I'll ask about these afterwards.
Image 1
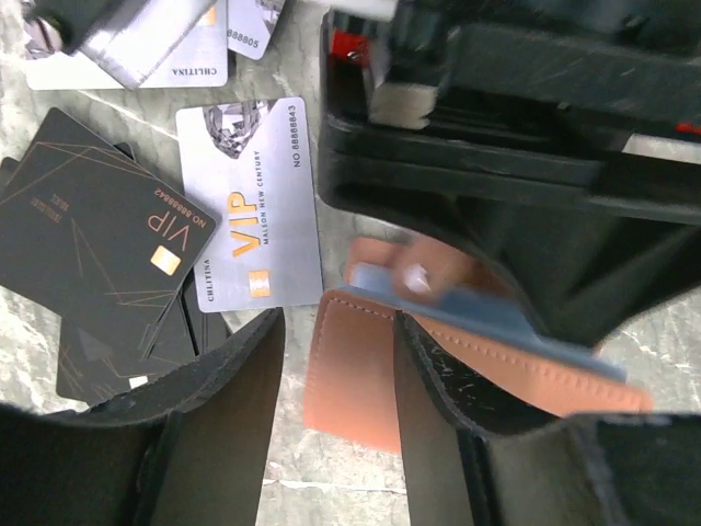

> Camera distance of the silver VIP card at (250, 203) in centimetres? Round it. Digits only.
20
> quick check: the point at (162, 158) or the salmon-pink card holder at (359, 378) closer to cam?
salmon-pink card holder at (359, 378)
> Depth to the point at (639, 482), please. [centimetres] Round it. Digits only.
3
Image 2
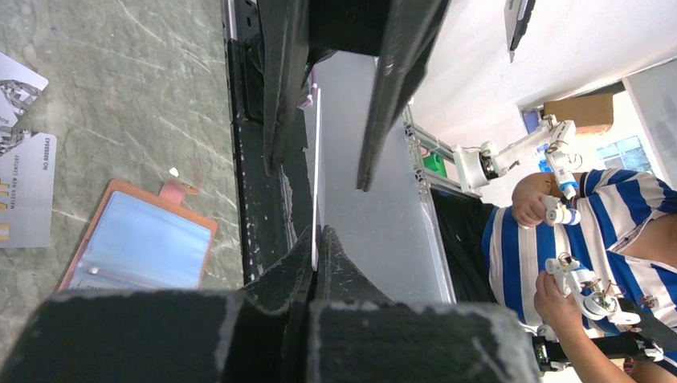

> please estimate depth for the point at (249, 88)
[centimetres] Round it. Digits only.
45
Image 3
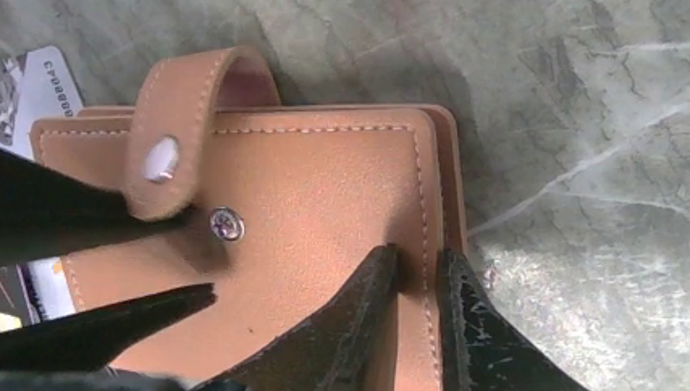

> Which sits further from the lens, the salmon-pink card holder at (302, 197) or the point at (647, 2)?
salmon-pink card holder at (302, 197)
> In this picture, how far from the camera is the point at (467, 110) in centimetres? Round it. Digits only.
15
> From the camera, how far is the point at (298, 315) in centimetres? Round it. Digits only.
17
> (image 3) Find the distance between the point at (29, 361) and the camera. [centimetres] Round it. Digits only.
13
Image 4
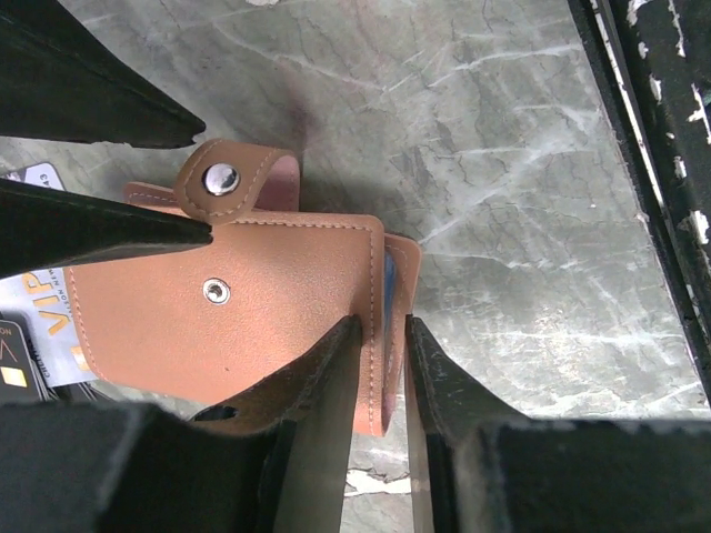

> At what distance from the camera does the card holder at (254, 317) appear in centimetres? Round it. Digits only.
15
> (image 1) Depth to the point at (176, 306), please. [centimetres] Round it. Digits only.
20
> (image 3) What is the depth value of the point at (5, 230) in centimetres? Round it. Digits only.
13
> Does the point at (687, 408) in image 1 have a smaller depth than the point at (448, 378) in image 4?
No.
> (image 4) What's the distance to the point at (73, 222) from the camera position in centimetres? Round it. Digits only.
10
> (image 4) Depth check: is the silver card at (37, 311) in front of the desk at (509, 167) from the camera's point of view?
No.
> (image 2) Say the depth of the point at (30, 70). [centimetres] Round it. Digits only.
27
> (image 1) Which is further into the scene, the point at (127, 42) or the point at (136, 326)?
point at (136, 326)
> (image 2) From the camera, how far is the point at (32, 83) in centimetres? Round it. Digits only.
26
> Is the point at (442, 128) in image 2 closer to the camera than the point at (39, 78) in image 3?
No.
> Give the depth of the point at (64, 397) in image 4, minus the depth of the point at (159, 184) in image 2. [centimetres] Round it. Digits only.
-11
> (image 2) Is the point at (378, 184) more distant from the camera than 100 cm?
No.
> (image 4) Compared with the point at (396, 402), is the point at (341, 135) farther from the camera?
No.
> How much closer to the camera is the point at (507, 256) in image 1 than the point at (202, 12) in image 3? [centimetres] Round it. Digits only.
5
